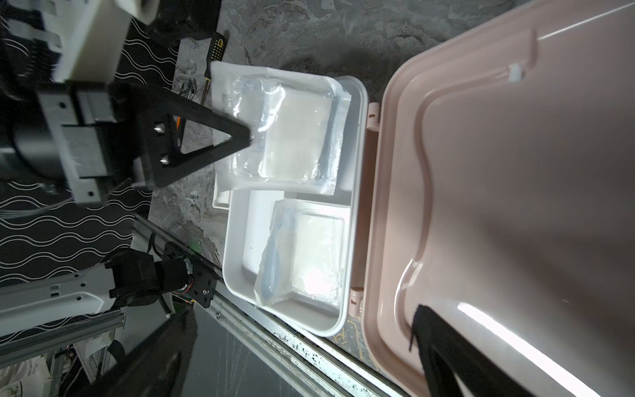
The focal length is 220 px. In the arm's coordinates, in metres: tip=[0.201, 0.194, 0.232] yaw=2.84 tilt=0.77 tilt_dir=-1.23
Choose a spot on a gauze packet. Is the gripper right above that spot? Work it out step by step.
Gauze packet: at (288, 134)
Where the gripper would land: (372, 275)
Offset right in the picture ≈ -0.059 m
Offset up in the picture ≈ 0.112 m
Picture right, in the arm's axes = (cos(yaw), sin(yaw)) = (cos(2.84), sin(2.84)) = (-0.955, 0.297)
Picture up, in the arm's axes = (-sin(yaw), cos(yaw)) = (-0.297, -0.955)
Move = offset right × picture right + offset up × picture up = -0.059 × (-0.955, 0.297) + 0.112 × (-0.297, -0.955) = (0.023, -0.124) m
Goal = tip + move = (0.201, 0.194) + (0.023, -0.124) = (0.224, 0.070) m
Length of the move = √(0.023² + (-0.124)²) = 0.126 m
Lined up (within 0.02 m)? 0.126 ≥ 0.02, so no
